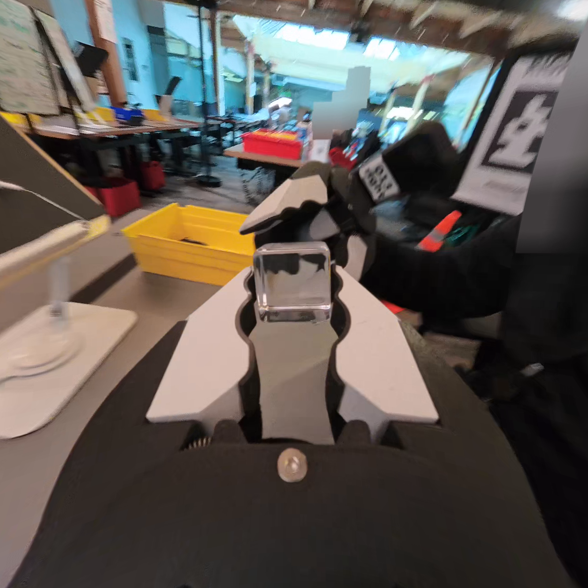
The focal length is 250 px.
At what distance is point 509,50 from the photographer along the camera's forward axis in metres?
0.500

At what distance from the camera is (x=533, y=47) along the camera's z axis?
0.479 meters

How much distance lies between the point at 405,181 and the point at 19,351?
553mm

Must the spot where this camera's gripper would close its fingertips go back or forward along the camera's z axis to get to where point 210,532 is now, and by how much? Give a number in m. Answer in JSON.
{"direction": "back", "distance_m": 0.111}

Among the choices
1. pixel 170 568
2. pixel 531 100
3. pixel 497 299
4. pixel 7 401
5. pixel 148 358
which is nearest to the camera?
pixel 170 568

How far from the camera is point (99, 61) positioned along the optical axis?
1.915 metres

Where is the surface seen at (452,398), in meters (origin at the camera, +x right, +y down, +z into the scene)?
(0.042, 0.028, 0.066)

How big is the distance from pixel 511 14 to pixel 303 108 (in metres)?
3.053

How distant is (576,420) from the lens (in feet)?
0.815

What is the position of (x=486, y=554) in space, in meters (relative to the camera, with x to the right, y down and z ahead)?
(0.030, 0.041, 0.039)

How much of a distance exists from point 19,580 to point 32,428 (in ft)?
1.258

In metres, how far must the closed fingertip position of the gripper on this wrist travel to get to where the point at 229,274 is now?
0.412

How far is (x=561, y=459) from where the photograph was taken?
254mm

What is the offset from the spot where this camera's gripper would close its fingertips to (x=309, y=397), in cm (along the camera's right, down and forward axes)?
(2.4, 17.2, 21.9)

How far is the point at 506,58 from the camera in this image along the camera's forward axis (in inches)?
20.13

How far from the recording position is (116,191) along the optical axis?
228.3 cm

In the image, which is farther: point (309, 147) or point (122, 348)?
point (309, 147)

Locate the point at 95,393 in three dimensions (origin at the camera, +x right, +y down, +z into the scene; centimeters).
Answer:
(-27.0, 13.6, 33.6)

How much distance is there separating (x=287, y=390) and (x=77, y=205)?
1.375 feet

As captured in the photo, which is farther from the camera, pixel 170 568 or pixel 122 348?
pixel 122 348

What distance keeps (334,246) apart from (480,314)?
0.334 meters

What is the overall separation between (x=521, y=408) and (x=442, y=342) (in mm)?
1452

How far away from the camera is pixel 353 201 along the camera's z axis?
23.6 cm

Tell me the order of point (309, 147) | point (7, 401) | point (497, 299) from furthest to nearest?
point (309, 147) > point (497, 299) > point (7, 401)

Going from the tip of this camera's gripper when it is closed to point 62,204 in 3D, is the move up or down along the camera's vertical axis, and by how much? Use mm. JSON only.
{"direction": "up", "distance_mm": 111}

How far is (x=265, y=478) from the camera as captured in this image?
0.047 metres

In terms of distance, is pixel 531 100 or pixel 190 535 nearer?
pixel 190 535
